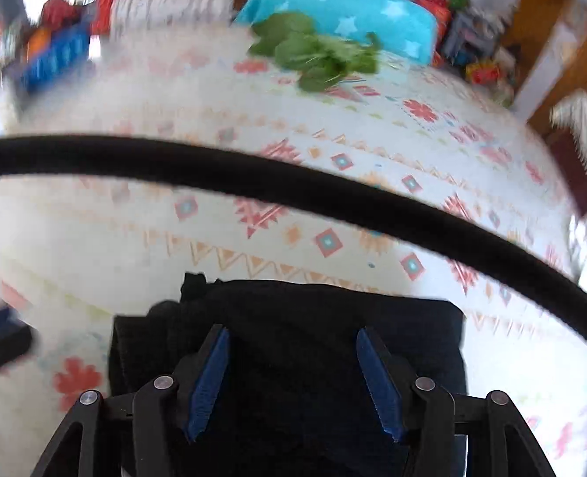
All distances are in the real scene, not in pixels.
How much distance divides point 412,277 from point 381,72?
0.999 feet

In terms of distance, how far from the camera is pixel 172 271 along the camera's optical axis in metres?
0.149

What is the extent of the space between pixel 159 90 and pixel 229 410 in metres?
0.310

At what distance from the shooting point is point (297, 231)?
0.558ft

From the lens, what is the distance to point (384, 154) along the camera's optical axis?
0.217 m

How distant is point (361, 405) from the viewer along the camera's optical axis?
4.14 inches

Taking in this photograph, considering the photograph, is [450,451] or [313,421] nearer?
[450,451]

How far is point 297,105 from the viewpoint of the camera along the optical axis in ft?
0.789

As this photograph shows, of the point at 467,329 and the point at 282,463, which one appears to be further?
the point at 467,329

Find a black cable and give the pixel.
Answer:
[296, 194]

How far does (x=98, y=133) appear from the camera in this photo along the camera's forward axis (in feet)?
0.676

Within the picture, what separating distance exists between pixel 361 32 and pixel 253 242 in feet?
1.705

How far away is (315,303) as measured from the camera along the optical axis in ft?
0.430

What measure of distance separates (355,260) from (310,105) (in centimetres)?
16.6

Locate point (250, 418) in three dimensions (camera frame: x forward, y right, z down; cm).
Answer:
(9.9, -1.9, 7.9)

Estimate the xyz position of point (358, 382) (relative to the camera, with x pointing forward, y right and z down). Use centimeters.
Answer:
(11.1, 3.1, 6.7)

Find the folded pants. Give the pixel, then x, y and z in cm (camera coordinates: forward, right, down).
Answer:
(323, 343), at (12.0, 1.4, 4.9)

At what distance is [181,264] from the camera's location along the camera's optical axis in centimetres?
15.1
